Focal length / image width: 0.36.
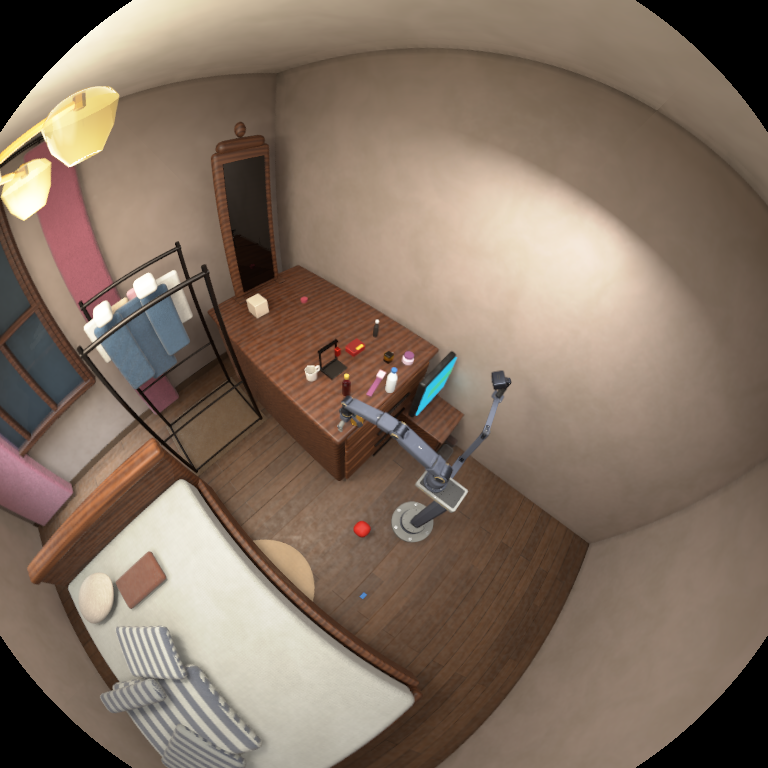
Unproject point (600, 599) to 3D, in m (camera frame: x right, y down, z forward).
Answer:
(1.836, 1.828, 1.306)

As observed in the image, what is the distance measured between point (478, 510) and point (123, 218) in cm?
390.3

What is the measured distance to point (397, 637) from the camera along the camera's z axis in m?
1.523

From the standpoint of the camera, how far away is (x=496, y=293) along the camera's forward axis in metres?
1.501

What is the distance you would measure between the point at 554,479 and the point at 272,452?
255.3cm

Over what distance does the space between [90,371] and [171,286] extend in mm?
1347

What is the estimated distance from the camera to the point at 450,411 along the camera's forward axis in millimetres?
2330

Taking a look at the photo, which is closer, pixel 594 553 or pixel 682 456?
pixel 682 456

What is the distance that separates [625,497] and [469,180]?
2.539m

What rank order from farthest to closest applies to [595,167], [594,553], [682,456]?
1. [594,553]
2. [682,456]
3. [595,167]

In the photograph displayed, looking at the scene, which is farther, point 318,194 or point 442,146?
point 318,194

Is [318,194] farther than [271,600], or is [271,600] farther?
[318,194]

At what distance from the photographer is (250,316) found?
6.752 ft

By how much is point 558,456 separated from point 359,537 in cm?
173.4

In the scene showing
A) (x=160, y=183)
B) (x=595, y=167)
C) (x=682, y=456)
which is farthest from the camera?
(x=160, y=183)

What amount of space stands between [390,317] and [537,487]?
2.051 meters

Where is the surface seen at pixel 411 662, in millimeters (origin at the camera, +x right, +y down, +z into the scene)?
(217, 2195, 1381)

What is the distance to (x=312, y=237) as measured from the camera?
2.245 meters

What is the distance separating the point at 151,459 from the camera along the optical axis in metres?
1.212

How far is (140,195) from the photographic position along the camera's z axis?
3.777ft

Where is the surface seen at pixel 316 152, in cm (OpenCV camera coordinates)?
(-53.0, -181.6, 159.1)

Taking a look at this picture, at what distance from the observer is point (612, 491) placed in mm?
1582

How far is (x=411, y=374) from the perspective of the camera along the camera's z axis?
1.884 meters
